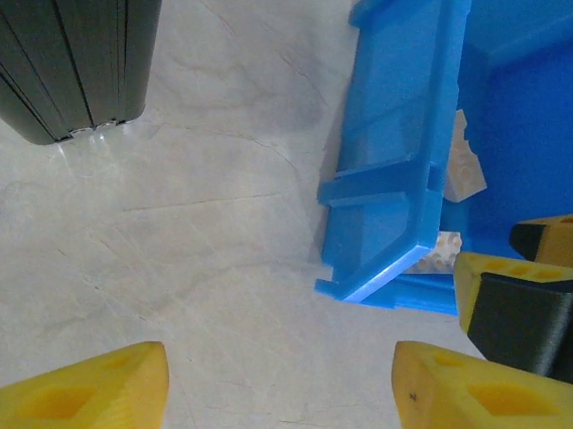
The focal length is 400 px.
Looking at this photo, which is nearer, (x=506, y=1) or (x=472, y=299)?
(x=472, y=299)

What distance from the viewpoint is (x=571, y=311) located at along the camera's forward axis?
0.147m

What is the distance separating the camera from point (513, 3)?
28.3 cm

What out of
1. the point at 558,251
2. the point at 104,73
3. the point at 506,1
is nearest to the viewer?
the point at 104,73

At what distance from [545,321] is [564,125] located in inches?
6.93

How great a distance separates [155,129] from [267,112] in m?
0.075

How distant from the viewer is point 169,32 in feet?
0.801

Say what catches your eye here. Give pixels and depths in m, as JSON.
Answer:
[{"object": "table", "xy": [212, 253], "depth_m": 0.252}]

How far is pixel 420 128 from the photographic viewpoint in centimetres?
19.1

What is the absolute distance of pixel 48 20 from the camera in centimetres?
9.4

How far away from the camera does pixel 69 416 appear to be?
0.232 ft

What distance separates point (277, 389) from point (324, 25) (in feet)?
0.848

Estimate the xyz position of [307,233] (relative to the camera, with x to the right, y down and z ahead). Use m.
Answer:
(0.015, 0.013, 0.278)

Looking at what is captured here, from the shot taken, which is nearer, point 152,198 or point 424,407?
point 424,407

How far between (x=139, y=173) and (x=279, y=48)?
0.128 metres

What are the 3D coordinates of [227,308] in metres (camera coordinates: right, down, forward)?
(-0.038, 0.061, 0.255)

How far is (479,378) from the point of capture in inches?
2.82

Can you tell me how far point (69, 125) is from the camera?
18.0 centimetres
